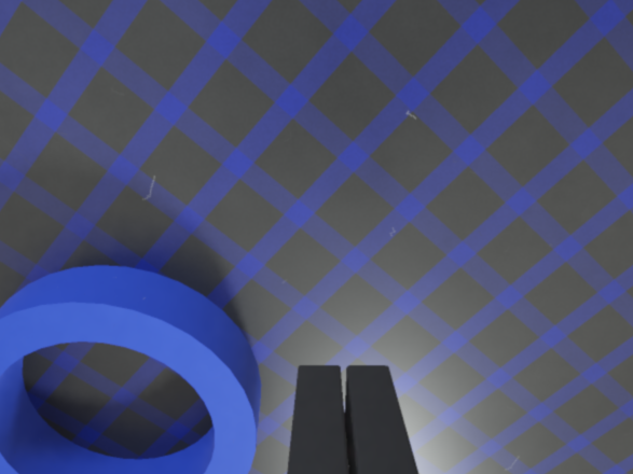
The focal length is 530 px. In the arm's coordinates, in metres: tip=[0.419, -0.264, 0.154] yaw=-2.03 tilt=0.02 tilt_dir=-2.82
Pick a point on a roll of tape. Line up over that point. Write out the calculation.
Roll of tape: at (119, 317)
Spot straight below the gripper: (325, 226)
Gap right in the picture: about -0.063 m
Gap up in the picture: about -0.019 m
Picture right, in the arm's axes = (cos(yaw), sin(yaw)) = (cos(-2.03), sin(-2.03)) = (-0.443, -0.896)
Picture up, in the arm's axes = (-sin(yaw), cos(yaw)) = (0.896, -0.443)
Move = gap right * picture right + gap up * picture up = -0.063 * (-0.443, -0.896) + (-0.019) * (0.896, -0.443) = (0.011, 0.065) m
New position = tip + move = (0.419, -0.264) + (0.011, 0.065) = (0.430, -0.199) m
Length of the move = sqrt(0.011^2 + 0.065^2) = 0.066 m
Lined up before the move (within 0.02 m)? 0.066 >= 0.02, so no
